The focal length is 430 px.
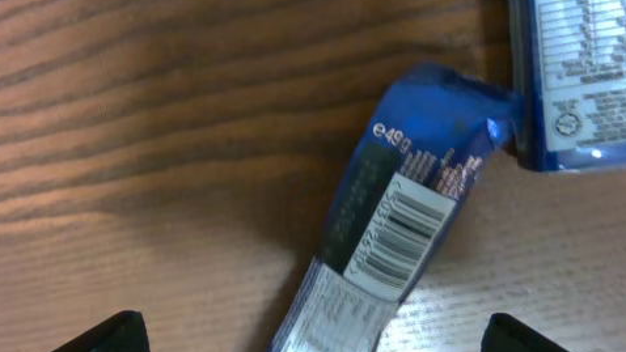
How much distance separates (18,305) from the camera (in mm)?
157

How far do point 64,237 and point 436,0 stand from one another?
0.486 feet

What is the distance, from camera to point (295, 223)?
5.48 inches

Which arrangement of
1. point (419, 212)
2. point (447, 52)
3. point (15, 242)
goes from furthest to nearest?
1. point (15, 242)
2. point (447, 52)
3. point (419, 212)

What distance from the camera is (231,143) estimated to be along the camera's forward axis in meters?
0.14

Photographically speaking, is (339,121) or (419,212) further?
(339,121)

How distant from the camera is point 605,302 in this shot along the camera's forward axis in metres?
0.13

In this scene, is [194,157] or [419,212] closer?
[419,212]

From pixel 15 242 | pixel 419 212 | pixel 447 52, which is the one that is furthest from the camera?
pixel 15 242

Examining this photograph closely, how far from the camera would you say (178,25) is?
0.14 meters

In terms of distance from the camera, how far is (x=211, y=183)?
142 mm

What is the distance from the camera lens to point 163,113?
5.56 inches

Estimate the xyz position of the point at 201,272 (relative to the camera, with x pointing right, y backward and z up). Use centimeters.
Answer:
(-3.9, -14.6, -3.4)

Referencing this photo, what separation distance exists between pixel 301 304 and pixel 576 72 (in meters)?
0.09

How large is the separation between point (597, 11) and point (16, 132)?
0.18 m

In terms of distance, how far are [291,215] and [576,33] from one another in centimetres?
9.2

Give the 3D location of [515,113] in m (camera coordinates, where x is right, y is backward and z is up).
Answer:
(0.051, -0.107, 0.016)

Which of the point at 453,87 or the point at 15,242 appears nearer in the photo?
the point at 453,87

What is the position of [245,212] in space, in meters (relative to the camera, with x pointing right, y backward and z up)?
(-0.022, -0.141, -0.012)

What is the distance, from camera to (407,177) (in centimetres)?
10.6

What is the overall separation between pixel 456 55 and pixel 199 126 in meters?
0.08

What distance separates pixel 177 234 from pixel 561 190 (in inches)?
4.87

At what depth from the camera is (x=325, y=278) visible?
11.4 centimetres
